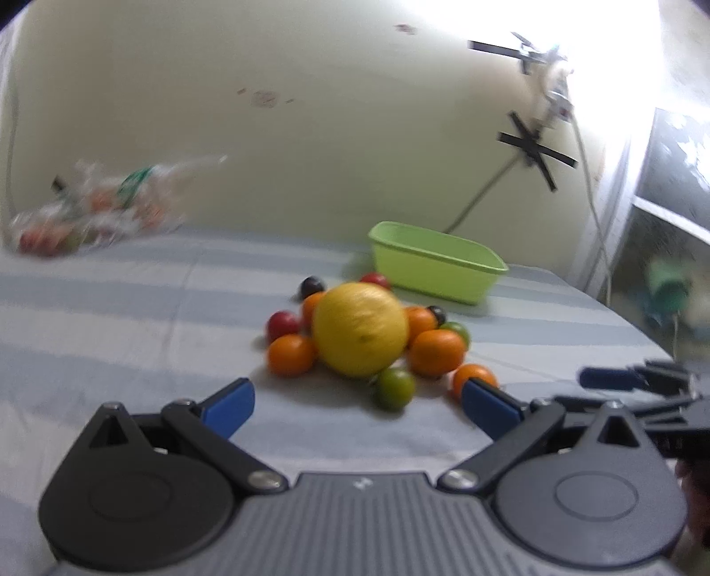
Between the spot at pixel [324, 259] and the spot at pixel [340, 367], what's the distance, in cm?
The distance is about 25 cm.
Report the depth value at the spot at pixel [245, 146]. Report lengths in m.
I'd say 0.44 m.
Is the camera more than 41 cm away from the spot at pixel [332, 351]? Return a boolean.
false
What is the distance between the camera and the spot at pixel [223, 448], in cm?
Roughly 7 cm.
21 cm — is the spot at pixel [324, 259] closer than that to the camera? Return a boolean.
false
